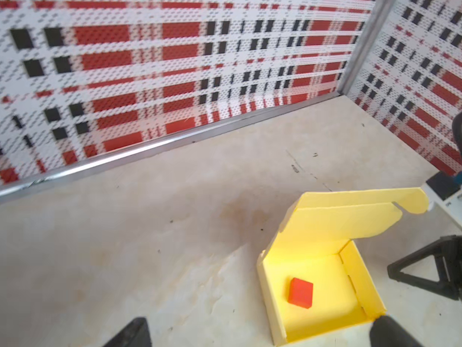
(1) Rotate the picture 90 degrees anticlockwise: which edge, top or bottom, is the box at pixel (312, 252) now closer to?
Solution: Top.
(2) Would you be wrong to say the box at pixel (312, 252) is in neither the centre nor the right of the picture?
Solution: Yes.
